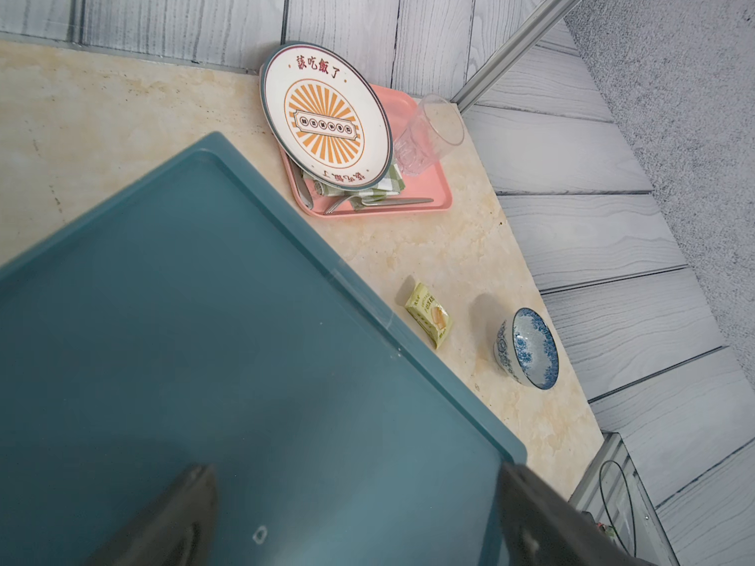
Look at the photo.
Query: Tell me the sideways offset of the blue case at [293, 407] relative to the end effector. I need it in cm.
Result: left: 1.8 cm
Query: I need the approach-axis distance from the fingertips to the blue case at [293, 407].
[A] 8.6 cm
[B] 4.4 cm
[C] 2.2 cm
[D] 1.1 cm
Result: C
